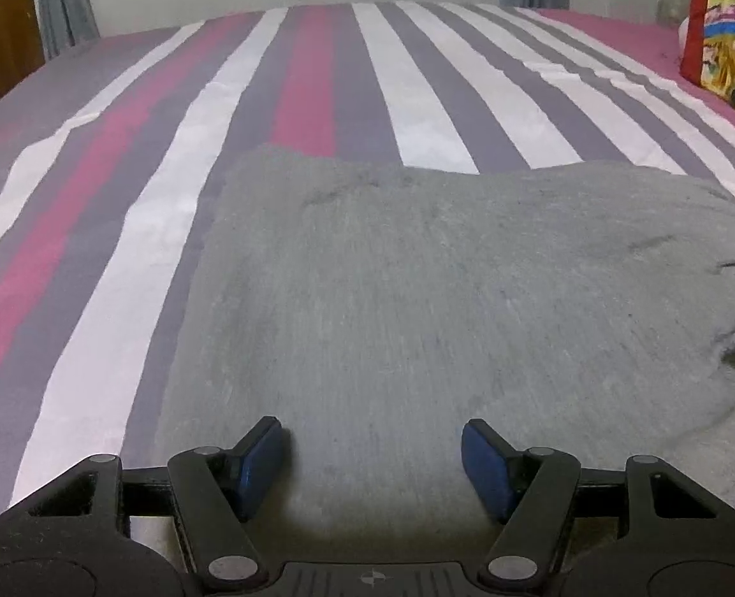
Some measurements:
Input: Is the grey pants located at (437, 290) more in the foreground than point (673, 481)? Return a boolean.
Output: false
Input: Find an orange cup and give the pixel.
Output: I can't tell, because I don't see any orange cup.
Input: Find the difference in distance from the camera, point (305, 16) versus point (18, 191). Answer in a sentence.
Output: How much farther point (305, 16) is than point (18, 191) from the camera: 53 cm.
Input: If I drew a straight line from the striped bed located at (54, 257) to point (396, 69), how long would it be? Answer in a sentence.
Output: The segment joining the striped bed located at (54, 257) and point (396, 69) has a length of 46 cm.
